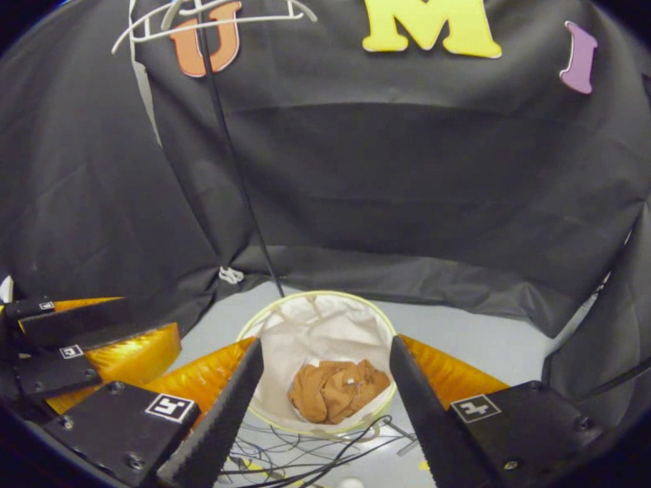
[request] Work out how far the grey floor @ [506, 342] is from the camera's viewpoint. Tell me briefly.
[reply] Maybe 0.701m.
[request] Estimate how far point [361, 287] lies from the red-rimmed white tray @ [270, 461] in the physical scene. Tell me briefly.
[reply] This image doesn't seem to have a red-rimmed white tray in it.
